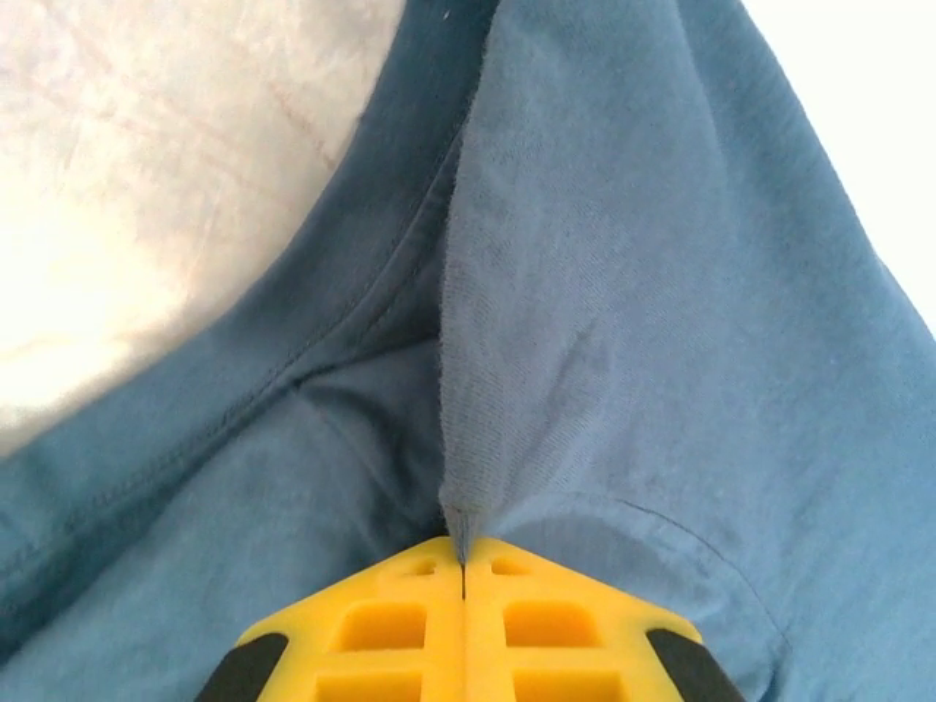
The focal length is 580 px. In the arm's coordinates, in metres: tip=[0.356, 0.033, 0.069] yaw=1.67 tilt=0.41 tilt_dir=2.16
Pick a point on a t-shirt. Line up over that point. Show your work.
T-shirt: pixel (658, 291)
Where the gripper would land: (398, 467)
Gap right in the picture ≈ 0.067 m
Gap up in the picture ≈ 0.036 m
Picture right, in the arm's axes = (cos(yaw), sin(yaw)) = (cos(1.67), sin(1.67)) = (-0.099, 0.995)
Picture up, in the arm's axes = (-sin(yaw), cos(yaw)) = (-0.995, -0.099)
Move = gap right * picture right + gap up * picture up = 0.067 * (-0.099, 0.995) + 0.036 * (-0.995, -0.099) = (-0.042, 0.063) m
Target = tip + move = (0.356, 0.033) + (-0.042, 0.063) = (0.314, 0.096) m
Length of the move = sqrt((-0.042)^2 + 0.063^2) = 0.076 m
Lined up to begin with (within 0.02 m)? 0.076 >= 0.02, so no
